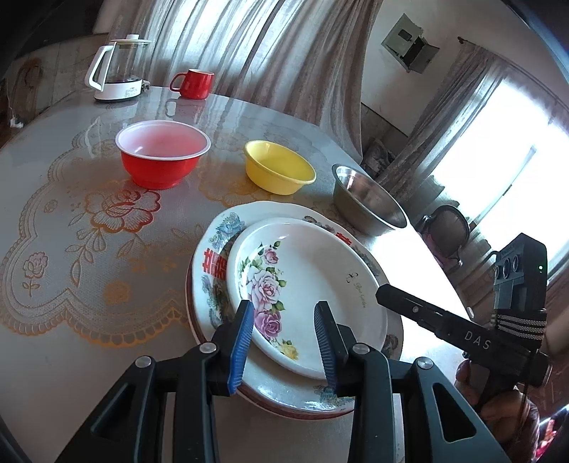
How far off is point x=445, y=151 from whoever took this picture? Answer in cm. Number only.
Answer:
162
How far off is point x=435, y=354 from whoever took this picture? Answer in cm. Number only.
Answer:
24
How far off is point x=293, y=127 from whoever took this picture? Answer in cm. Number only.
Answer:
62
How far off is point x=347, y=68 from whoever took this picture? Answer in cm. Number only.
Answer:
127
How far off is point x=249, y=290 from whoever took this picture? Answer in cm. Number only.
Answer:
16
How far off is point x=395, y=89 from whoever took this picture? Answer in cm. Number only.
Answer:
175
